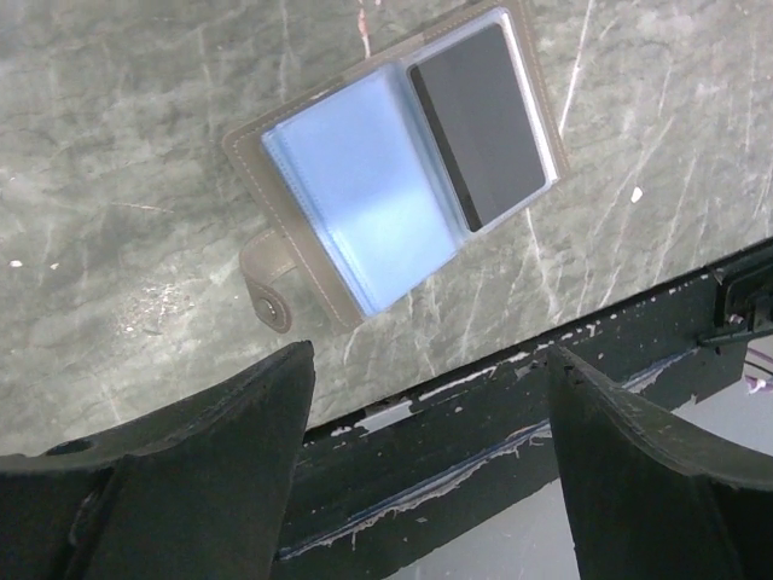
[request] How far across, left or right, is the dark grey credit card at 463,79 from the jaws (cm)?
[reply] right: 1.1 centimeters
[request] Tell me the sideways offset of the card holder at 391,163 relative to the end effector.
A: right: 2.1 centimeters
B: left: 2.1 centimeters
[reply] B: left: 2.1 centimeters
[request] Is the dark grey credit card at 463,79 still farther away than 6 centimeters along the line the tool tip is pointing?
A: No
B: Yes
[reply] B: Yes
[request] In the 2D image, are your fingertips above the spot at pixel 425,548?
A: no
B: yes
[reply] B: yes
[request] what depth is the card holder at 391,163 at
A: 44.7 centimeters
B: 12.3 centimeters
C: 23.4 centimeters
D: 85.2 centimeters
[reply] C: 23.4 centimeters
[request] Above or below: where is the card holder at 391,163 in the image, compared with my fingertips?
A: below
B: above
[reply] B: above
